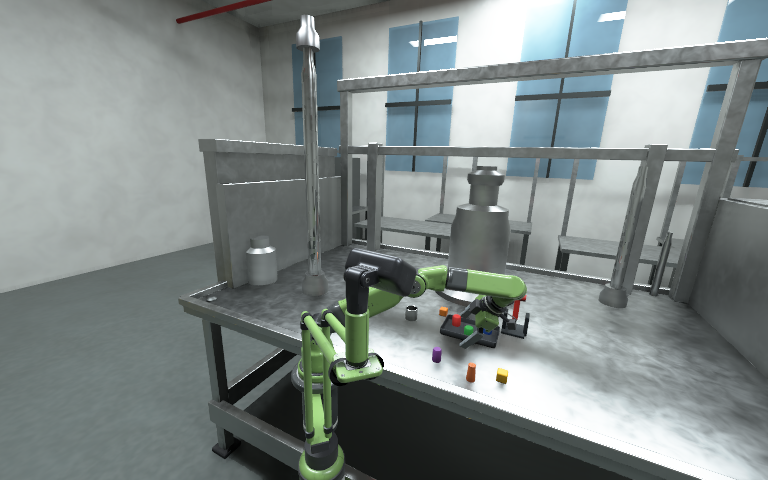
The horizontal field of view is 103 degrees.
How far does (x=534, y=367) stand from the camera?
108.2cm

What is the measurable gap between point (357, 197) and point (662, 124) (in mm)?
4327

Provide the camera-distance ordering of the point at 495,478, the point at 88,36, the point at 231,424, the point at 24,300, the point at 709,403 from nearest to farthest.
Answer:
1. the point at 709,403
2. the point at 495,478
3. the point at 231,424
4. the point at 24,300
5. the point at 88,36

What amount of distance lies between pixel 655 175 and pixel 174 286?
4635 millimetres

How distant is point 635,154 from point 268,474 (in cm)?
250.2

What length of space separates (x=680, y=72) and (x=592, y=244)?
233.7 centimetres

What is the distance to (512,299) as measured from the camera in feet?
2.745

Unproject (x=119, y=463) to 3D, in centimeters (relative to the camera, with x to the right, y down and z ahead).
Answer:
(-139.3, 117.7, 163.1)

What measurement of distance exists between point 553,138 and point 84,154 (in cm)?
616.0

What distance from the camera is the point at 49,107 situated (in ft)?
11.989

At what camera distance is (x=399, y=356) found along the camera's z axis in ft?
3.677

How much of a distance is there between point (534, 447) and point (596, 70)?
1934 millimetres

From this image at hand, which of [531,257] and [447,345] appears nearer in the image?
[447,345]

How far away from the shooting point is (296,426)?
5.408ft

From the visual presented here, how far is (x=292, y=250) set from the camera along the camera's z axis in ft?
6.596

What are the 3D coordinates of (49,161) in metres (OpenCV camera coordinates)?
(-4.012, -0.942, 3.715)

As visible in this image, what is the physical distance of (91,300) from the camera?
11.150 feet

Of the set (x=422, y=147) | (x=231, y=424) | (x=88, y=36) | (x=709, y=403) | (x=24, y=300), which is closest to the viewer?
(x=709, y=403)

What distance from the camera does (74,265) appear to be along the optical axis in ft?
13.288

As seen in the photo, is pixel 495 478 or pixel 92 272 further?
pixel 92 272

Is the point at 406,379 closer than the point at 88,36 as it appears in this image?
Yes

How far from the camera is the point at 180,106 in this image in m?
4.951

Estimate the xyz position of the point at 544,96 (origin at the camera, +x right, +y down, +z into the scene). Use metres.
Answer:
(2.141, -1.914, 4.130)
